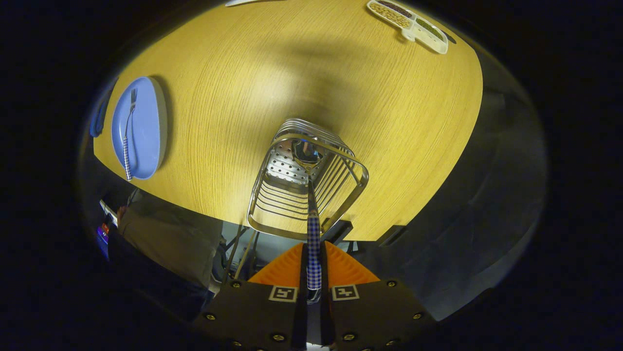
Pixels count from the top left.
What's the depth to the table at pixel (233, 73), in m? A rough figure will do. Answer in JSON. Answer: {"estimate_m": 0.13}
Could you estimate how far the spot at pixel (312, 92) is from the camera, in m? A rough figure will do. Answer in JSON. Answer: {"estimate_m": 0.16}
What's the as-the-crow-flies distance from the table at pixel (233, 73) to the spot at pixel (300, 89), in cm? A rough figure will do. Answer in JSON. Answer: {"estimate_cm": 9}
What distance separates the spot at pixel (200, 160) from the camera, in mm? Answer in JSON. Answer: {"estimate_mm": 193}
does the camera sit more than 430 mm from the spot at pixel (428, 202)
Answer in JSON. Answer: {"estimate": false}
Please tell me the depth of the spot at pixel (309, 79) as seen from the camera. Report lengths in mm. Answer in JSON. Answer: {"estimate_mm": 147}
